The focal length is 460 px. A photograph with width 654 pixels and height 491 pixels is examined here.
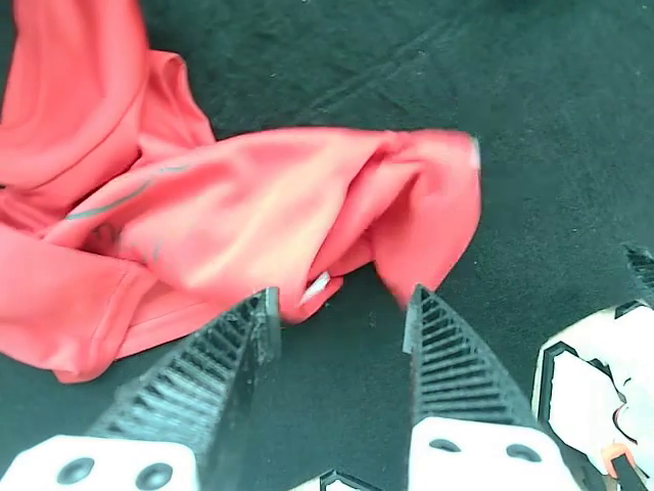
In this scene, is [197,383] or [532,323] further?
[532,323]

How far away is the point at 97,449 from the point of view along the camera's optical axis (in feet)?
0.237

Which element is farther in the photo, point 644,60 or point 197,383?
point 644,60

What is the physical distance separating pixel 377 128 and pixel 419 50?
5.0cm

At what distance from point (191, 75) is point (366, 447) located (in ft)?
0.819

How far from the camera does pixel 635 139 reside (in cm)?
27.7

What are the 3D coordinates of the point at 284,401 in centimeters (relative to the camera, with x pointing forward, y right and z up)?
(29.0, -1.9, -10.1)

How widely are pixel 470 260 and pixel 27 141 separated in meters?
0.268

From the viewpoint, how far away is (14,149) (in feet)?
0.874

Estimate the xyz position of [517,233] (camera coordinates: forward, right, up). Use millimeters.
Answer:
(282, 122, 3)

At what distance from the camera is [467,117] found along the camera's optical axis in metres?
0.275

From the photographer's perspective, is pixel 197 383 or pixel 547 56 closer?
pixel 197 383

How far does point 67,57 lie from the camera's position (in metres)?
0.259

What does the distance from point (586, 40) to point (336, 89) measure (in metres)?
0.148

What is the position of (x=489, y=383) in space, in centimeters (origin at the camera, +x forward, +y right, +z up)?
(9.3, 3.5, -2.9)

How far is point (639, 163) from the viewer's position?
0.914 ft

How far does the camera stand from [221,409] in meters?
0.086

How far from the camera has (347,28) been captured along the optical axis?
27.0cm

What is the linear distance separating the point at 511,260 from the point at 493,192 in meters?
0.043

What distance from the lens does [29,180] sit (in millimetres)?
261

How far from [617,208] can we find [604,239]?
20 mm
